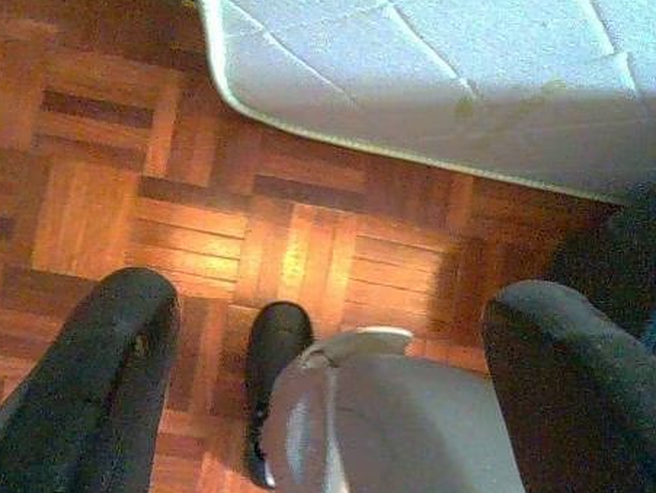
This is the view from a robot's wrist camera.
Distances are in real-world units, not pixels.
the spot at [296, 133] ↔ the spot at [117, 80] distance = 8.1 in
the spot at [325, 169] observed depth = 26.2 in
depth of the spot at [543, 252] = 27.1 in
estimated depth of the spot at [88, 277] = 24.5 in
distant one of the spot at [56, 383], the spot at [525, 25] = The spot at [525, 25]
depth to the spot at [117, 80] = 25.4 in
